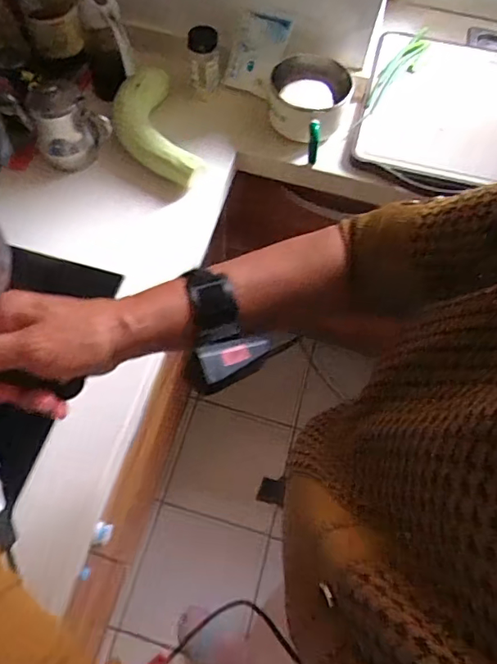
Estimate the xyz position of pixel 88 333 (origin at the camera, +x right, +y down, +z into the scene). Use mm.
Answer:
(-110, 1, 347)

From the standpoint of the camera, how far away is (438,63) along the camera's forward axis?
103.1 cm

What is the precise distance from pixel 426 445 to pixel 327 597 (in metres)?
0.087

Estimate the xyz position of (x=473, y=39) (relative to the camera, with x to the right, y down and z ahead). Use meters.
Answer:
(0.497, -0.645, 1.093)

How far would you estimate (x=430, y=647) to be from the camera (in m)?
0.198

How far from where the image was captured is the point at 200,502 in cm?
139.3

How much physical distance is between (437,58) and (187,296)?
0.951m

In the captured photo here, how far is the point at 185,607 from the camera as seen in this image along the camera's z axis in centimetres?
128.0

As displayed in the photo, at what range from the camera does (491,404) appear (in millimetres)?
239

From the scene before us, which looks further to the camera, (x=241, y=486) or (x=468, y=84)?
(x=241, y=486)

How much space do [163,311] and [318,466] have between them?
0.155m

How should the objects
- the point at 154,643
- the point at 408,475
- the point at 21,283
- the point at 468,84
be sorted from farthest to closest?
the point at 154,643 > the point at 468,84 > the point at 21,283 > the point at 408,475

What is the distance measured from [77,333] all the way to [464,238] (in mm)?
273

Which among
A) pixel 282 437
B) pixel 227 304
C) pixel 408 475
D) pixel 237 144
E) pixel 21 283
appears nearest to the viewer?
pixel 408 475

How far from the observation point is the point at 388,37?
1070mm

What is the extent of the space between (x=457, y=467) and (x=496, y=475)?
0.020 m

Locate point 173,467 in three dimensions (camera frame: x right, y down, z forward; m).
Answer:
(-0.202, 0.364, 1.397)

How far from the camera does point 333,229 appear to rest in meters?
0.444

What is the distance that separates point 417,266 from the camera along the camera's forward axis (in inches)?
15.69

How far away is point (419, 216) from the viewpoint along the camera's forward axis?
0.388 m

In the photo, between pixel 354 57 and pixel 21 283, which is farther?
pixel 354 57

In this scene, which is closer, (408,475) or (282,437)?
(408,475)

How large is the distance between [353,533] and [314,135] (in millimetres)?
761
